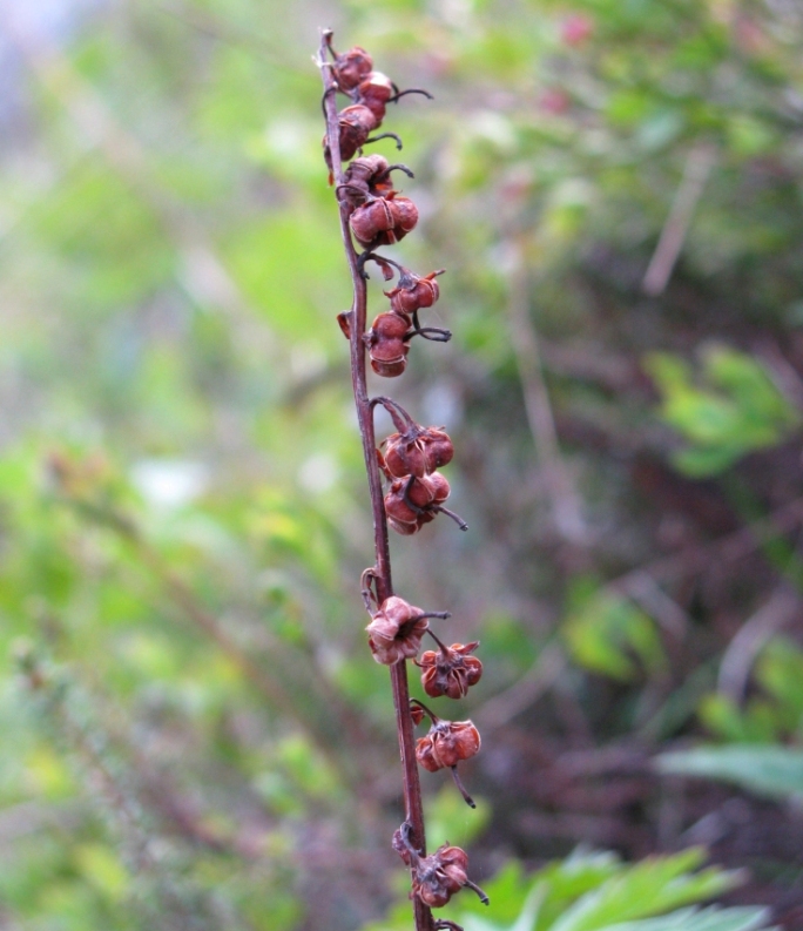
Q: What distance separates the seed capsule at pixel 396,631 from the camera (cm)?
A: Approximately 9.6 centimetres.
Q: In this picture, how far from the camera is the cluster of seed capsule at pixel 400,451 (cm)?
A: It's roughly 10.0 centimetres from the lens.
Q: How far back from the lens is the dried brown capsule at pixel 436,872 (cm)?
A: I'd say 10.0 centimetres.
